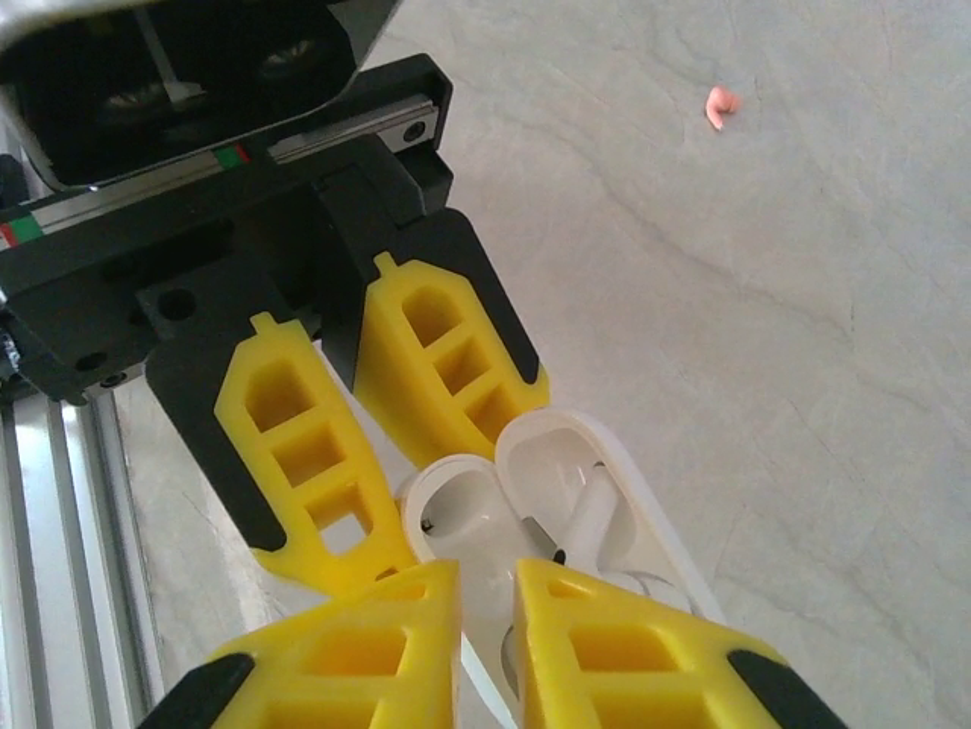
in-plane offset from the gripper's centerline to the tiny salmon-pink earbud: 0.170 m to the right / 0.055 m up.
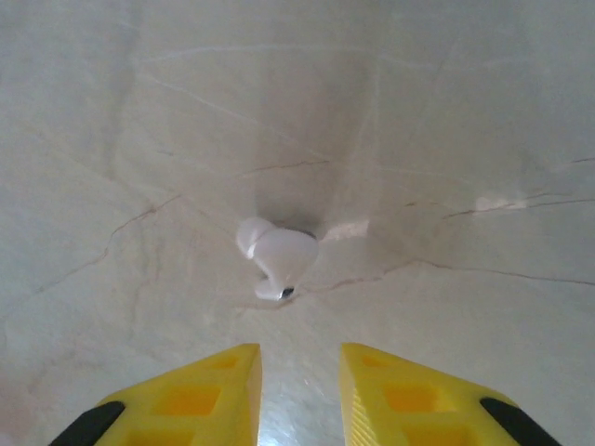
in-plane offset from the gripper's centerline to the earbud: 0.004 m to the left / 0.021 m up.
